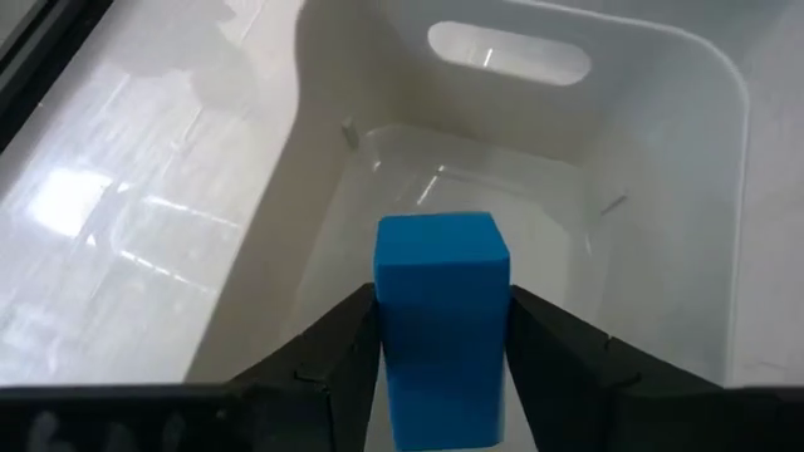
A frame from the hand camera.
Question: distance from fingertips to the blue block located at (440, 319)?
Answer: 0.013m

